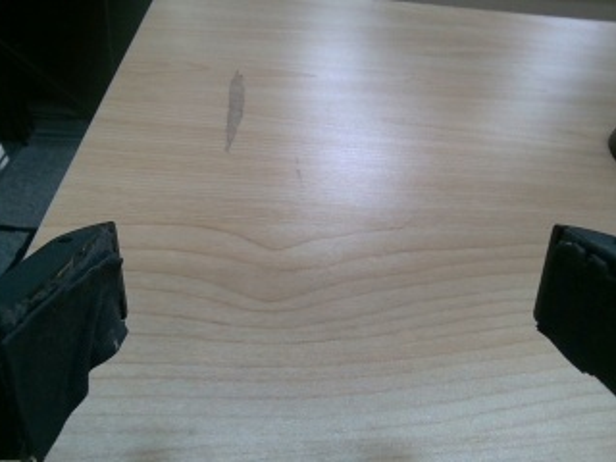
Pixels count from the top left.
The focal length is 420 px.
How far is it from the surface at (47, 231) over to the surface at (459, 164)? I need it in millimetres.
198
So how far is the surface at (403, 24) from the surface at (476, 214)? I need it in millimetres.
261
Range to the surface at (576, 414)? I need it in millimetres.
134
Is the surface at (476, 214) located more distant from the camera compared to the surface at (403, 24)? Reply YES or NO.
NO
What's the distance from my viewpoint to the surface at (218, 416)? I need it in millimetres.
116
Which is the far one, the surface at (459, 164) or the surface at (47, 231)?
surface at (459, 164)
